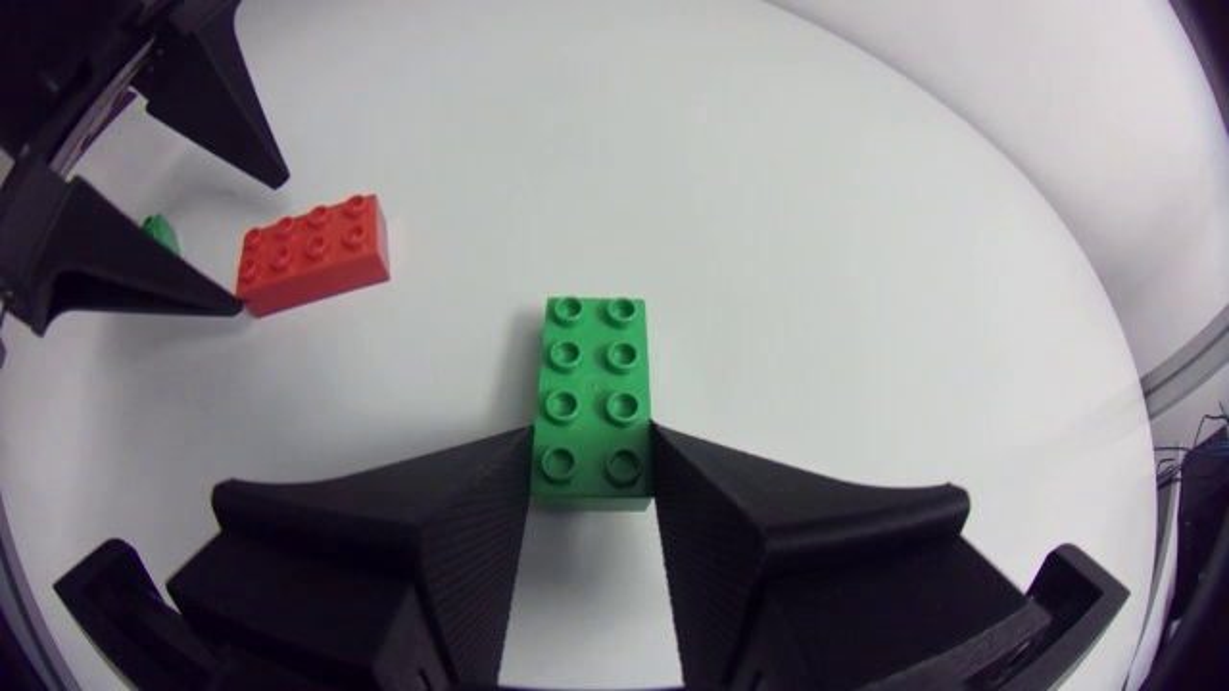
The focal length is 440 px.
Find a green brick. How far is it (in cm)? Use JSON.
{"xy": [590, 473], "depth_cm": 11.2}
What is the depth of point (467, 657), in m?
0.052
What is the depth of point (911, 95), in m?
0.356
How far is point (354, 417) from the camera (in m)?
0.129
